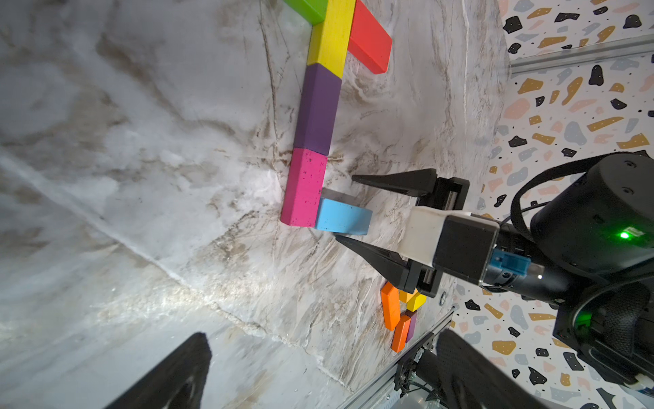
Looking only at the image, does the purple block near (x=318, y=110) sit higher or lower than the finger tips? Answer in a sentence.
The purple block near (x=318, y=110) is higher in the image.
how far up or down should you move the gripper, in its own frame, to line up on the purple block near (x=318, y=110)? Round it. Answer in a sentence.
The gripper's vertical error to the purple block near (x=318, y=110), expressed in its own frame, is 7 centimeters up.
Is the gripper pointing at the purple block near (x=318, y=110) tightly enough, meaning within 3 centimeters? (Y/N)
N
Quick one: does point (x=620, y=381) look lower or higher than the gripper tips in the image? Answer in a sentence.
In the image, point (x=620, y=381) appears lower than the gripper tips.
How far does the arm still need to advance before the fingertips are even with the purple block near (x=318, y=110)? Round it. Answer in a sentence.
Ignoring sideways offset, the purple block near (x=318, y=110) is ahead of the fingertips along the gripper's axis by 14 centimeters.
